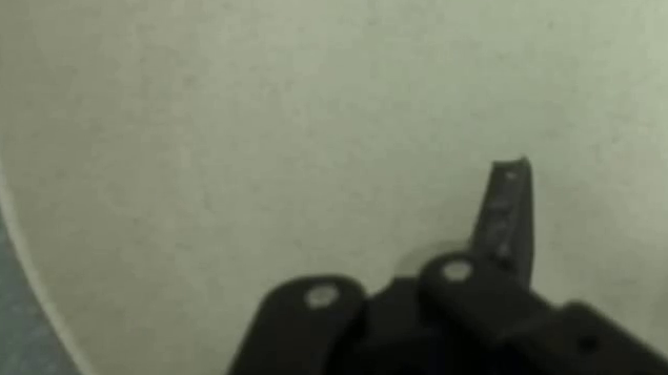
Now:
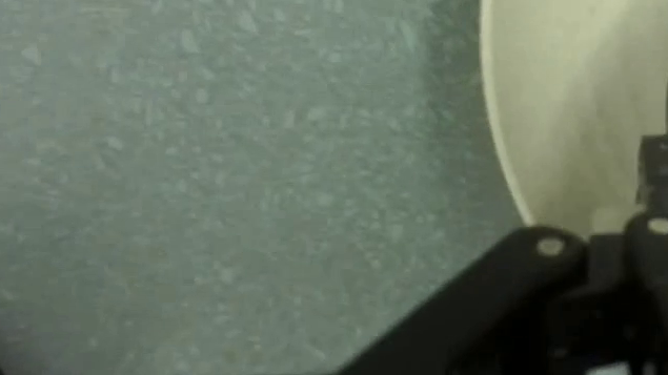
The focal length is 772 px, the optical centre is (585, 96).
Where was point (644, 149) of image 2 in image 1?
on the gripper
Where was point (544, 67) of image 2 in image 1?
[116, 147]
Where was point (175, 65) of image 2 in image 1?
out of view
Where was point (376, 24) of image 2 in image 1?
out of view
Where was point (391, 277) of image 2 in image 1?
out of view
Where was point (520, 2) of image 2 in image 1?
[58, 66]
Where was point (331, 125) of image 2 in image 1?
out of view
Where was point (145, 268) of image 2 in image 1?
out of view
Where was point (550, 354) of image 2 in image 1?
on the gripper
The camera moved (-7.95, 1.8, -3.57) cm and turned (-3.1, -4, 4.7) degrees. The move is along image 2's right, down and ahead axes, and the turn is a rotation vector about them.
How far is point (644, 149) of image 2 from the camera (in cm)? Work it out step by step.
In image 1: it moves with the camera, so can't triangulate
Depth ≈ 16.2 cm
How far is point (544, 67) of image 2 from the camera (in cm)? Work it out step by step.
In image 1: (116, 147)
Lens distortion: small
Without the rotation = (116, 147) rotated by (3.1, 4, -4.7) degrees = (192, 139)
Shift in x = 192 - 544 = -352 px
Pixels from centre = 192 - 585 = -393 px
Depth = (focal length × move right - pixels from centre × move ahead) / shift = (772 × (-7.95) - (-393) × (-3.57)) / (-352) = (-6137.4 - 1403.01) / (-352) = -7540.41 / (-352) = 21.4 cm
